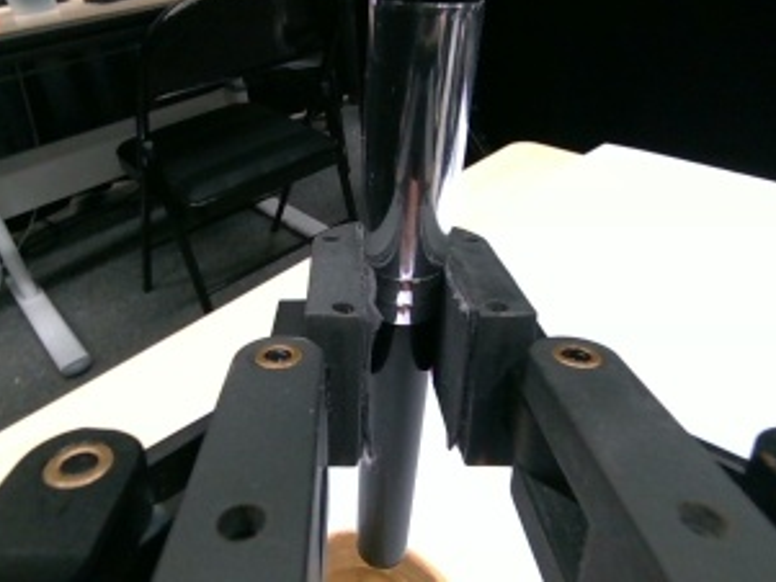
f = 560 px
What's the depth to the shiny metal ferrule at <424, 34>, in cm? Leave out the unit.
7.2
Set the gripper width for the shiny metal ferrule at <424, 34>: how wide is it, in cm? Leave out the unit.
1.5
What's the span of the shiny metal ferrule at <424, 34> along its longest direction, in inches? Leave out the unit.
2.0
